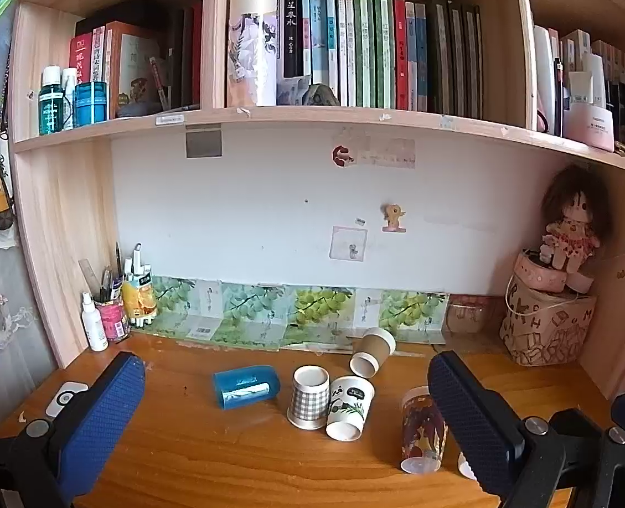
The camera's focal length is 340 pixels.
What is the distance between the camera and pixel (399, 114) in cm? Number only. 34
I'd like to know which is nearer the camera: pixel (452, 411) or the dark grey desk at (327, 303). Not in this picture
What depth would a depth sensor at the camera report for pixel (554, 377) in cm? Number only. 57
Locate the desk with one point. (283, 490)
